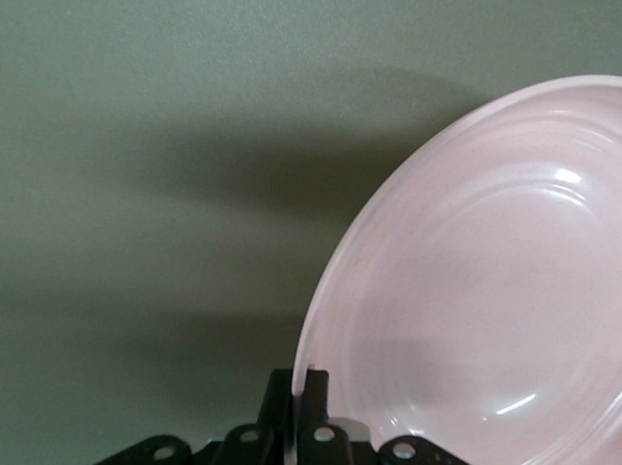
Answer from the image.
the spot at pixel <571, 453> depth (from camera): 21 centimeters
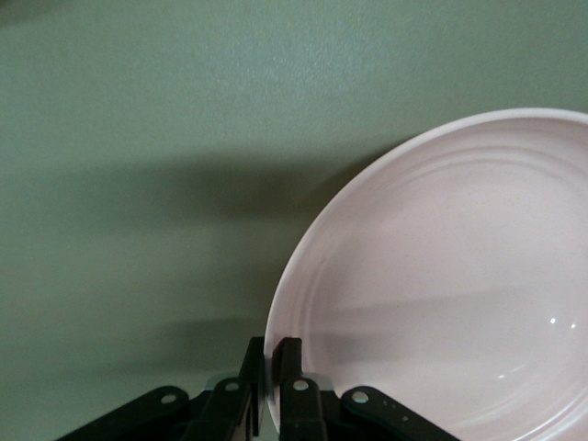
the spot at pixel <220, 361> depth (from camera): 18 centimeters
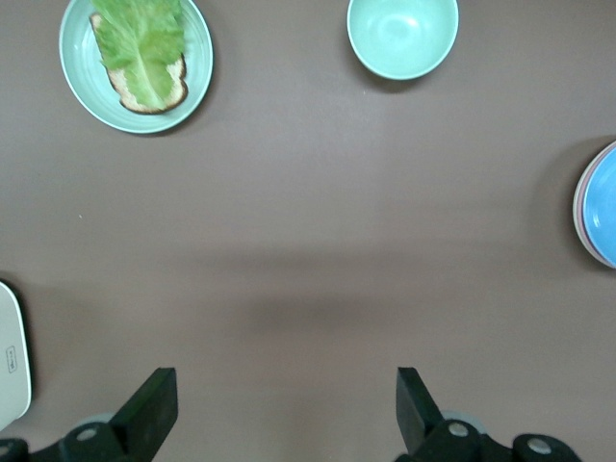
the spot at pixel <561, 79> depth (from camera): 51 centimeters
